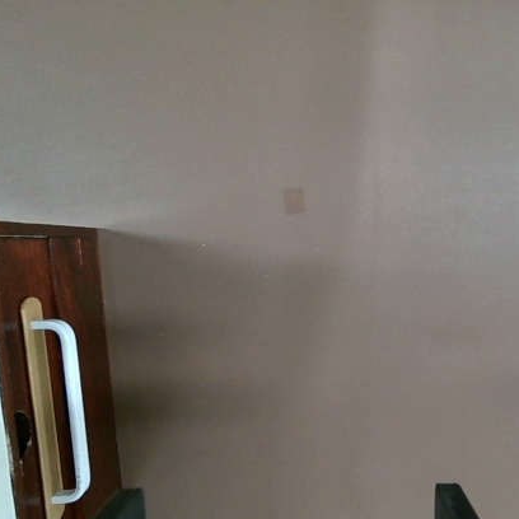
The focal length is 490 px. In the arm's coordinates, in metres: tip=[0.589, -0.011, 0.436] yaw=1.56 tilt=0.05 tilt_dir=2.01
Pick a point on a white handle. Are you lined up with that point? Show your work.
White handle: pixel (60, 327)
Where the gripper would land: (296, 303)
Gap right in the image ≈ -0.203 m
Gap up in the image ≈ 0.004 m
Image right, in the arm's axes = (cos(yaw), sin(yaw)) = (cos(1.56), sin(1.56)) = (0.011, 1.000)
Image up, in the arm's axes = (-sin(yaw), cos(yaw)) = (-1.000, 0.011)
Move = gap right × image right + gap up × image up = -0.203 × (0.011, 1.000) + 0.004 × (-1.000, 0.011) = (-0.006, -0.203) m
Goal = tip + move = (0.589, -0.011) + (-0.006, -0.203) = (0.583, -0.214) m
Distance to move = √((-0.006)² + (-0.203)²) = 0.203 m
Lined up (within 0.02 m)? 0.203 ≥ 0.02, so no
